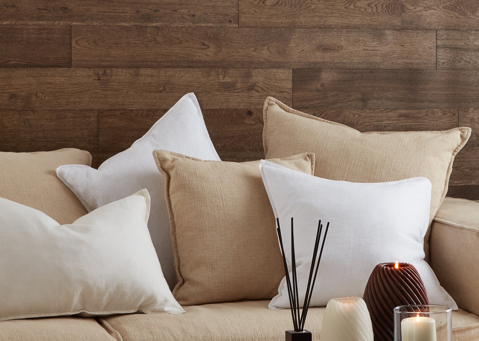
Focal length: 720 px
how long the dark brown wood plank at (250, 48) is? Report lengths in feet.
4.1

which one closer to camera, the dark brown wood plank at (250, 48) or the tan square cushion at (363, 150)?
tan square cushion

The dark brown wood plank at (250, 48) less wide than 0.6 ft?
yep

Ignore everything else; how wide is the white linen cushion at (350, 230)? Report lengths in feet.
1.3

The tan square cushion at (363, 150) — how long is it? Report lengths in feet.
1.9

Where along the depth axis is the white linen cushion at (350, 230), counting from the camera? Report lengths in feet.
6.1

